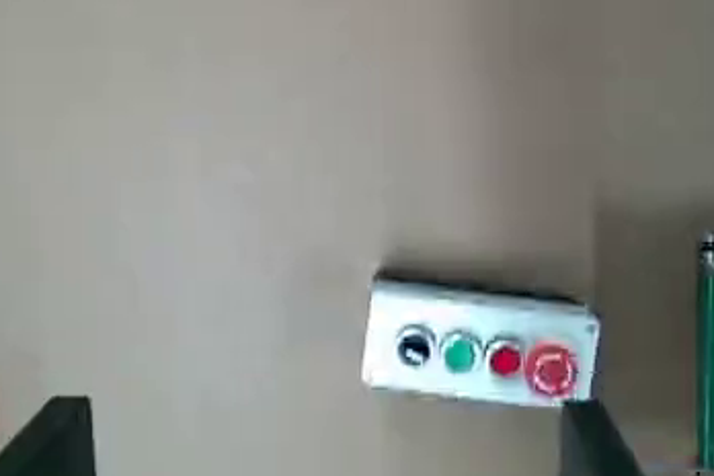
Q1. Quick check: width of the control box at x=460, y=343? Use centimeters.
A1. 7.8 centimetres

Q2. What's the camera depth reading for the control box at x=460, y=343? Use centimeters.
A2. 58.2 centimetres

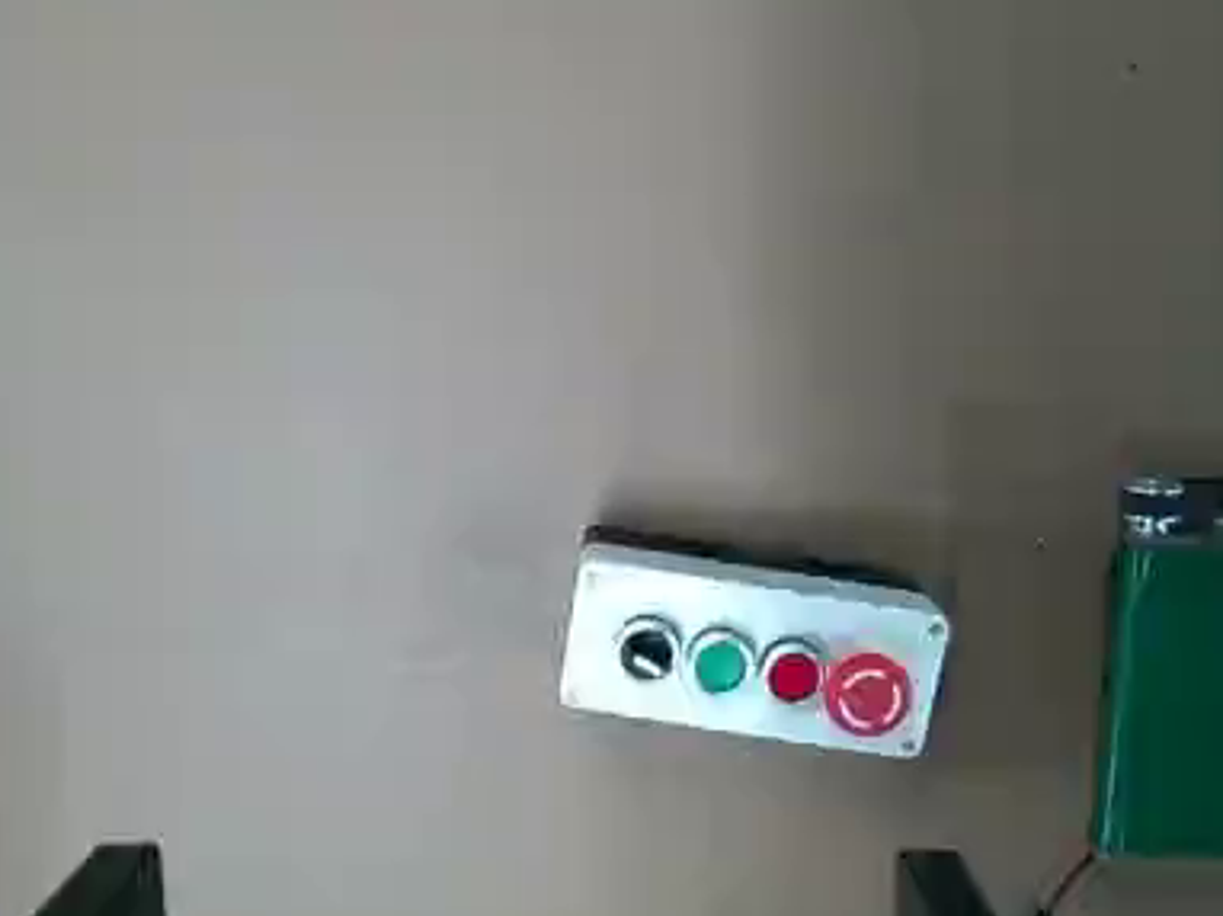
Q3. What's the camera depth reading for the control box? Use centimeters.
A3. 56.4 centimetres

